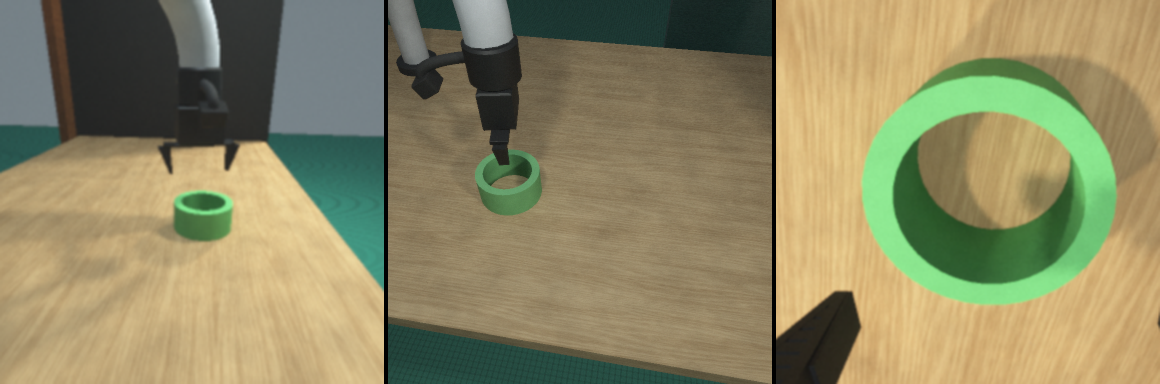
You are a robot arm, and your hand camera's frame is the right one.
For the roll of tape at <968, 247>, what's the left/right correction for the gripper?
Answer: Left: 0.8 in.
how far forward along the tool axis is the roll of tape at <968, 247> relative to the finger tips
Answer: 3.0 in.
